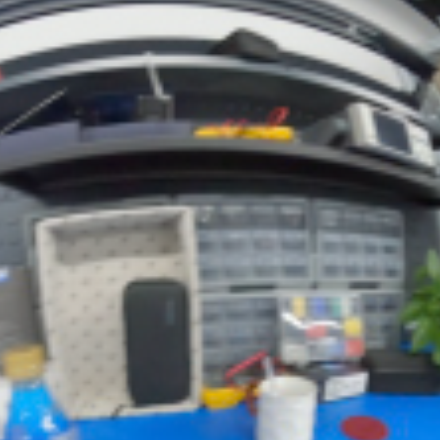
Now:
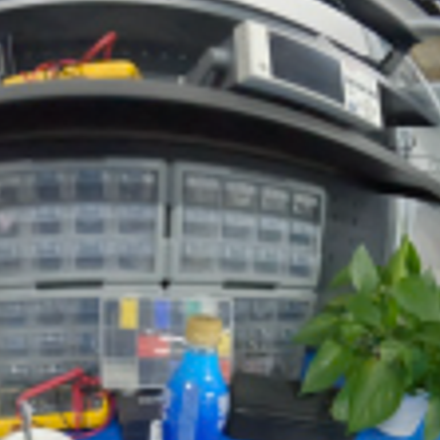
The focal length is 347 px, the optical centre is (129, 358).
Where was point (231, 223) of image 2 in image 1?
[349, 241]
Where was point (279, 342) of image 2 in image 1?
[385, 328]
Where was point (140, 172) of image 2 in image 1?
[293, 206]
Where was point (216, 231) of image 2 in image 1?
[341, 248]
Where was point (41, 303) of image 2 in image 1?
[234, 302]
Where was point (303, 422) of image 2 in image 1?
[416, 373]
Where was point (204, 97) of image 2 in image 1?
[334, 156]
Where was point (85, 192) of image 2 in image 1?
[259, 220]
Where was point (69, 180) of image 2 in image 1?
[248, 211]
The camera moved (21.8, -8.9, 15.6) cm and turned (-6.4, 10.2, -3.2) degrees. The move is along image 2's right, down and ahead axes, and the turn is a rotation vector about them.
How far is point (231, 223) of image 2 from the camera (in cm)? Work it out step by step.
Match in image 1: (349, 241)
Lens distortion: too large to triangulate
Depth by eye ≈ 48.3 cm
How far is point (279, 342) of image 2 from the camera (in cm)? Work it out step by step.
Match in image 1: (385, 328)
Lens distortion: too large to triangulate
Depth by eye ≈ 58.1 cm
